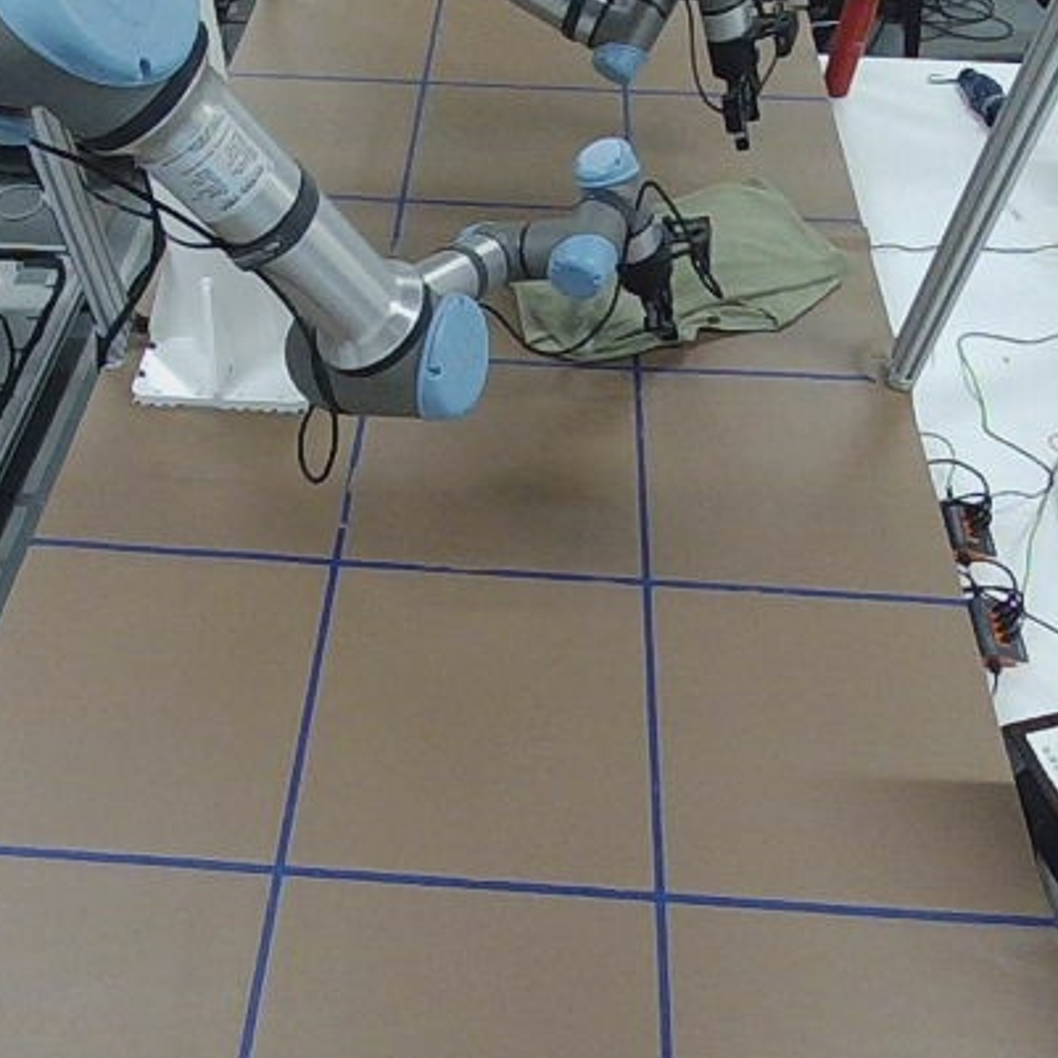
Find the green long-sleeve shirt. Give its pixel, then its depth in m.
(769, 262), 1.601 m
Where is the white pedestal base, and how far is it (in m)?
(228, 346), 1.405 m
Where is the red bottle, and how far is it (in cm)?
(856, 19), 199.8 cm
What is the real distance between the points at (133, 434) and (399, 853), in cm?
73.5
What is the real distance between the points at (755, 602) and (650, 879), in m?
0.391
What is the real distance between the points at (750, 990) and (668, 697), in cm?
33.0
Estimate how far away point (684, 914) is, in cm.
99.7
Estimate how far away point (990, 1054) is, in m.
0.920
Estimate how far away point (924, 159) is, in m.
1.977
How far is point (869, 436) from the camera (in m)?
1.388
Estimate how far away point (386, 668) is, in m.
1.162
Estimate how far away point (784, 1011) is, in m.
0.941
